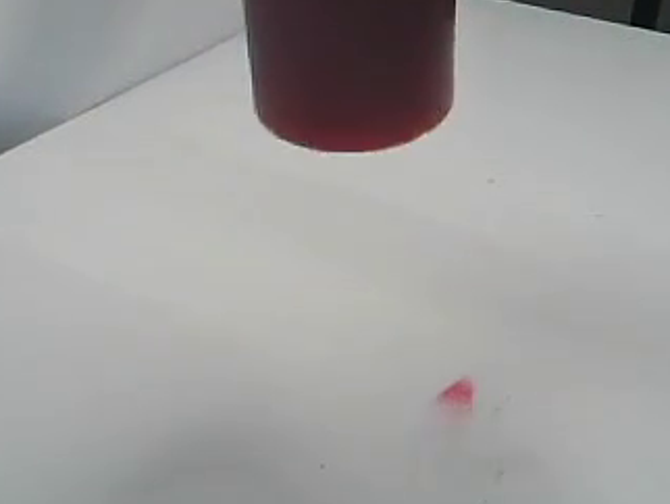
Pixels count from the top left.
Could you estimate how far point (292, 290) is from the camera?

47.1cm

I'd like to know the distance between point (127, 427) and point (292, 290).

11.0cm

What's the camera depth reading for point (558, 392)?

41.6cm

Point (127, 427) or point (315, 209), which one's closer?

point (127, 427)

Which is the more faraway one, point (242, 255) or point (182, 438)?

point (242, 255)

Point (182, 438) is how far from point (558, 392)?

15.2cm

